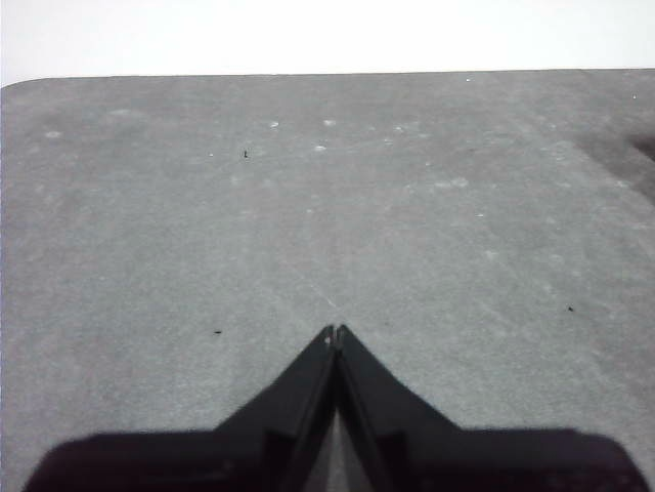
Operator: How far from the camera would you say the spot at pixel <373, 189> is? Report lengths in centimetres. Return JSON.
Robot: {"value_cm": 42.4}
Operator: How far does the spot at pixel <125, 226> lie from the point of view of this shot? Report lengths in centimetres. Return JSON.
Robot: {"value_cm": 36.9}
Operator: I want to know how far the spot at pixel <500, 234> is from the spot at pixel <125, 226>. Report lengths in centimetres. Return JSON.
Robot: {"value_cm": 29.6}
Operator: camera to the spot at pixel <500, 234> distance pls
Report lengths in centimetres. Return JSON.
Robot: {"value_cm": 36.5}
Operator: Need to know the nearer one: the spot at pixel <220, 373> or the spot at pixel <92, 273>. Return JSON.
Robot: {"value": "spot at pixel <220, 373>"}
